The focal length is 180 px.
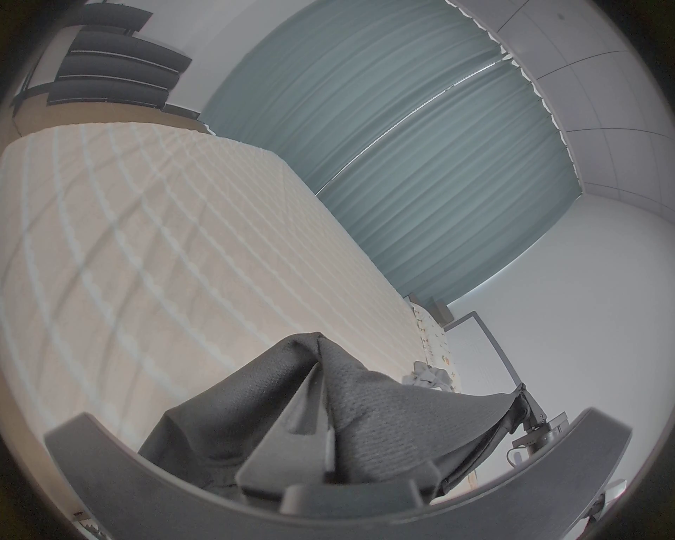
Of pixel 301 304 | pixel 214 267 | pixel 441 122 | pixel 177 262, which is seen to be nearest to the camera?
pixel 177 262

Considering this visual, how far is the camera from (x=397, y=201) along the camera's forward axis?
1461 mm

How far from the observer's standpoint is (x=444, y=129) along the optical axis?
113.5cm

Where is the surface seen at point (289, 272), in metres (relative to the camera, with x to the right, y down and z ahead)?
(-0.126, 0.008, 0.475)

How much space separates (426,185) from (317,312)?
4.766 ft

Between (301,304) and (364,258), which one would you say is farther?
(364,258)

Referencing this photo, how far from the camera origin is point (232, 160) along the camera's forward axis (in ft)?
1.887

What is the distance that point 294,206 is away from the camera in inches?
31.44

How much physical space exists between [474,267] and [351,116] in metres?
1.796

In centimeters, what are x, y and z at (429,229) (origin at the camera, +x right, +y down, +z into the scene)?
(82.9, -35.8, 150.5)

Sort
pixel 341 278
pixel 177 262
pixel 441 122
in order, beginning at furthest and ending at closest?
1. pixel 441 122
2. pixel 341 278
3. pixel 177 262

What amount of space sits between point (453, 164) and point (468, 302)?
4.228 feet

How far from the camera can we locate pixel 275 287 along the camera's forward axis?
0.403 m

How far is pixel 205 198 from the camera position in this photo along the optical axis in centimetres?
36.6

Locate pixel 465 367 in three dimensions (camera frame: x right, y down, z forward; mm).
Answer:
(953, 727, 1076)

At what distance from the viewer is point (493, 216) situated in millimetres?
1333

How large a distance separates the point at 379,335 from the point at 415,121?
161.3cm

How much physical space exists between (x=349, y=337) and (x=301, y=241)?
1.189 ft

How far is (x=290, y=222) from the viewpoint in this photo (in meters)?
0.666

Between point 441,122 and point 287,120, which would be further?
point 287,120

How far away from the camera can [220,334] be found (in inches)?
9.47

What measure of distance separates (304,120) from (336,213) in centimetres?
88.7

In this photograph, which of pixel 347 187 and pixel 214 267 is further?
pixel 347 187
